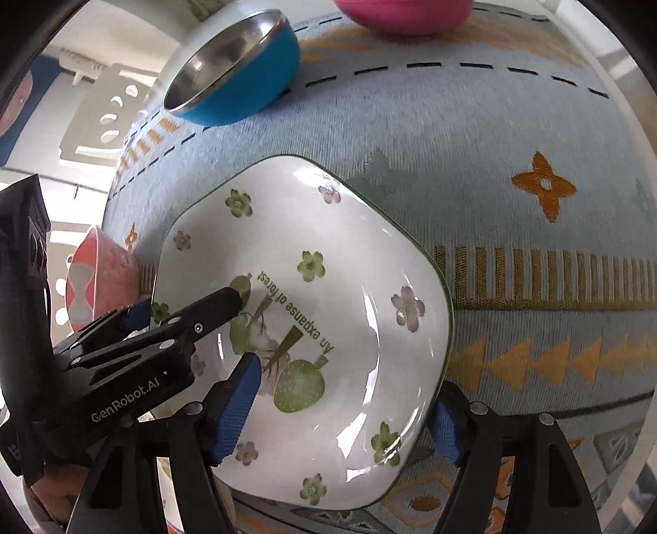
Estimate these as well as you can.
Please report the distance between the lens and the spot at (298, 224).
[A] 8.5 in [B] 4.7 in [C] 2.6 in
[B]

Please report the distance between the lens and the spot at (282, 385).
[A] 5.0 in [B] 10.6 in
[A]

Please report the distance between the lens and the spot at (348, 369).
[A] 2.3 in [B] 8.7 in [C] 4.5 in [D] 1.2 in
[C]

